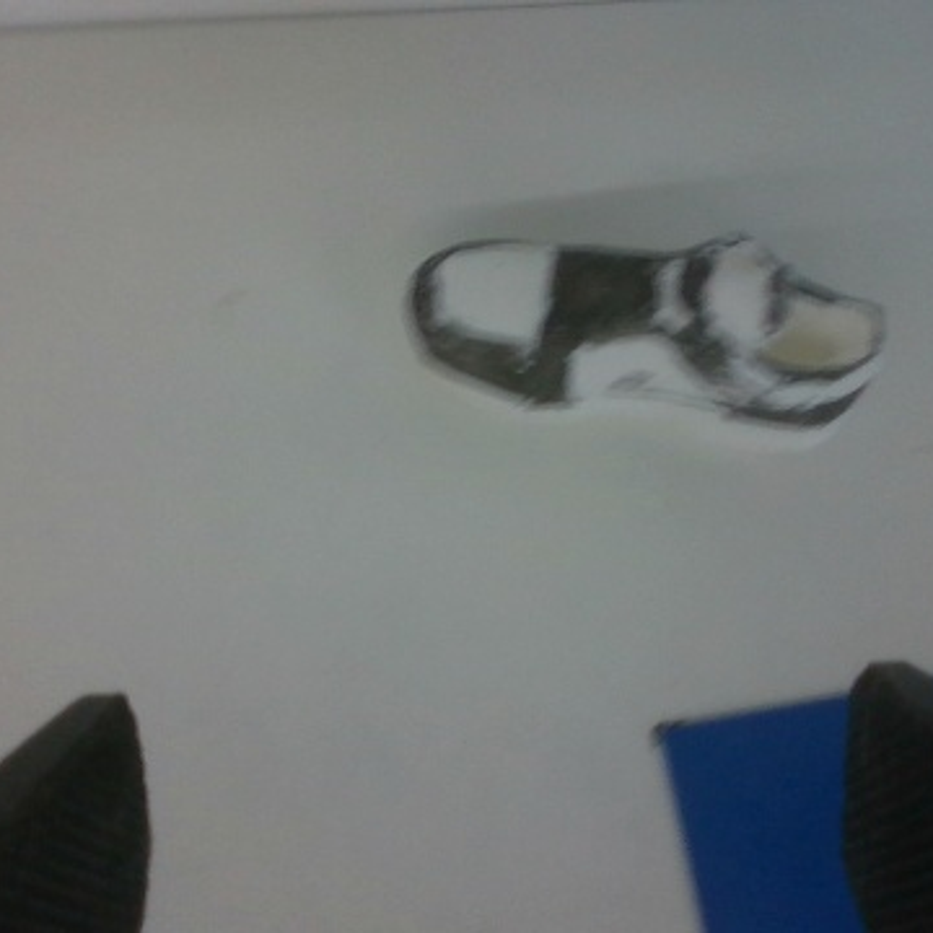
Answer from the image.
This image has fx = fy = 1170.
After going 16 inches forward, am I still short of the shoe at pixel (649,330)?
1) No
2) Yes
1
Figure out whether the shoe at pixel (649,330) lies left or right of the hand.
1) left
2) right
2
